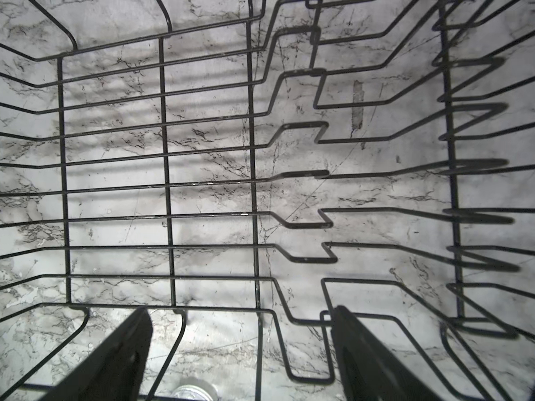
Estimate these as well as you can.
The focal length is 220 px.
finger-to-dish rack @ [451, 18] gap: 26.7 cm
